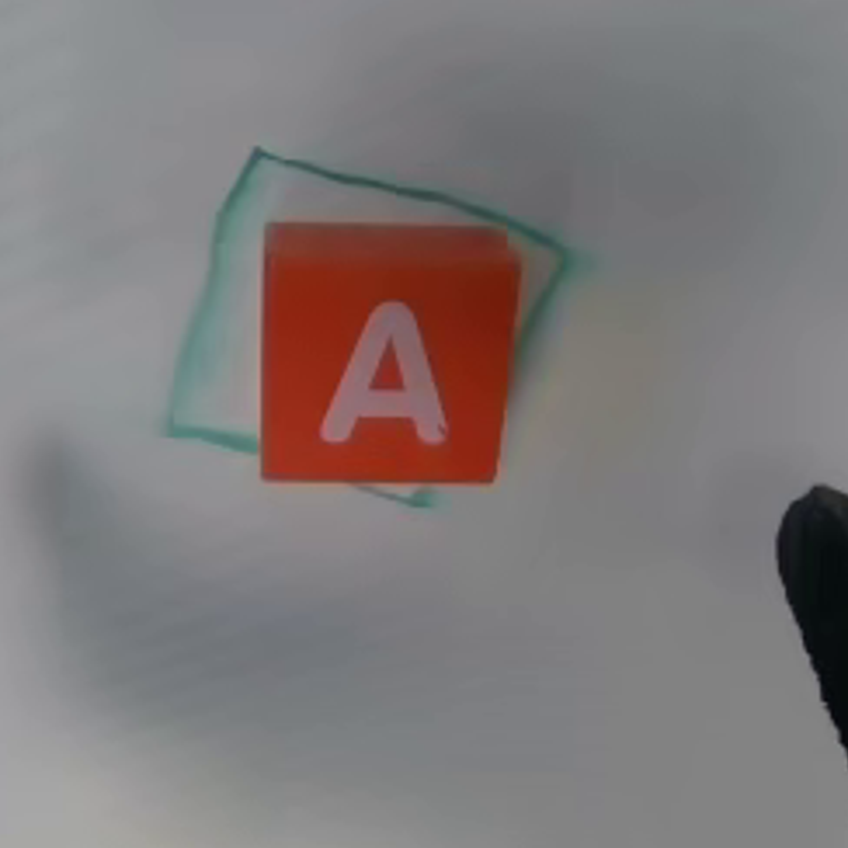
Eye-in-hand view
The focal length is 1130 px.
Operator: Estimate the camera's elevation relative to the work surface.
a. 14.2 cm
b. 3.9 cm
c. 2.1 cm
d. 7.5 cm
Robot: a. 14.2 cm
